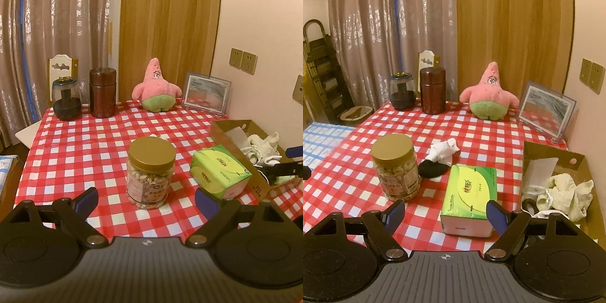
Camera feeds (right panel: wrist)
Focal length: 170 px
- d(the cardboard box at (586, 163), the green tissue pack at (470, 191)): 37.6 cm
- the pink star plush at (489, 96) camera distance: 63.2 cm
- farther target (the cardboard box at (586, 163), the gold-lidded jar at (396, 168)): the cardboard box
- farther from camera (the green tissue pack at (470, 191) vs pixel (399, 123)): pixel (399, 123)
